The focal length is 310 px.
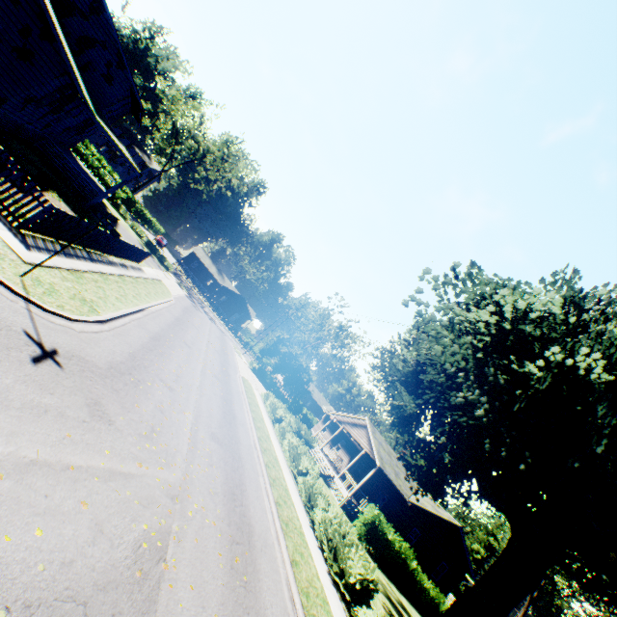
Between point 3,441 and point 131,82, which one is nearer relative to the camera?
point 3,441

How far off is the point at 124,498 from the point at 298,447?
1550 centimetres

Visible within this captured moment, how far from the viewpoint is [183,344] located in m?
17.7

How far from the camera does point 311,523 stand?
13977mm

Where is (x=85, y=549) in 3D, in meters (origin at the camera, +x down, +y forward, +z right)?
(3.23, 4.14, -3.00)

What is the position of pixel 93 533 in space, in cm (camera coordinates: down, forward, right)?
(321, 440, -307)

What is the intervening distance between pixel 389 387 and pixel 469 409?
6.33 meters

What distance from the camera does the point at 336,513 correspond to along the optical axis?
14.0 metres

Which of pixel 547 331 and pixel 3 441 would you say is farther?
pixel 547 331

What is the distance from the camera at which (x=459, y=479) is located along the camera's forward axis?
46.2ft

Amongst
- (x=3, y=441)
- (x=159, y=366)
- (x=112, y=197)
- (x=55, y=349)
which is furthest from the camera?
(x=112, y=197)

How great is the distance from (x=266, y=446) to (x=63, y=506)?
44.8ft

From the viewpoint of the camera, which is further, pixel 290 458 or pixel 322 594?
pixel 290 458

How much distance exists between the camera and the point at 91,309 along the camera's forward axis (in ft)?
31.6

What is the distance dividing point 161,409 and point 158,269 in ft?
87.0

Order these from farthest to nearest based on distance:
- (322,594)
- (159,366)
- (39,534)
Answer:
(159,366) → (322,594) → (39,534)

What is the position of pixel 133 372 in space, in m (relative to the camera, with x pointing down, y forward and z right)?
(1.94, 9.33, -5.29)

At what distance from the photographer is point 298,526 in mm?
12078

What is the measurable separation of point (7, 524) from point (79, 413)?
8.60ft

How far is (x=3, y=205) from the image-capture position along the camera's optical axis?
9.16m

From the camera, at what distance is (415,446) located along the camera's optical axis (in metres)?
19.0

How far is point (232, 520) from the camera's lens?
8.20 m

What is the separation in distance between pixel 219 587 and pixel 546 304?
509 inches
